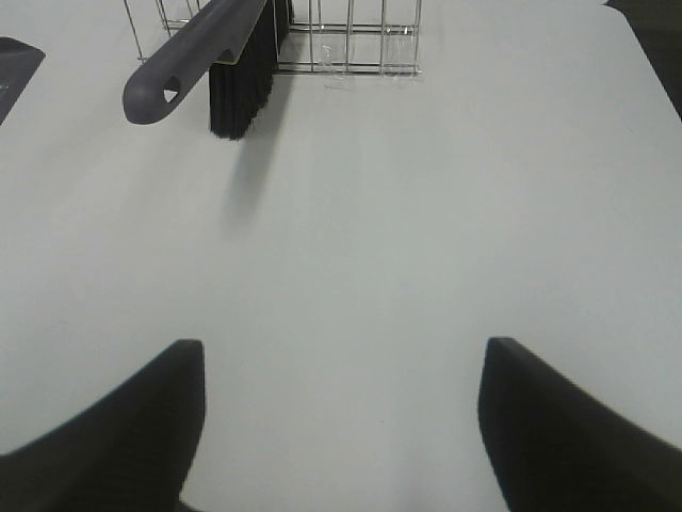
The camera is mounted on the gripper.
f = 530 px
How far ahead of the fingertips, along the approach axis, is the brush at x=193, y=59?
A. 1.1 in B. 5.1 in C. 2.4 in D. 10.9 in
D
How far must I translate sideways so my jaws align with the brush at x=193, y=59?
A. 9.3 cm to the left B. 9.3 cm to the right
A
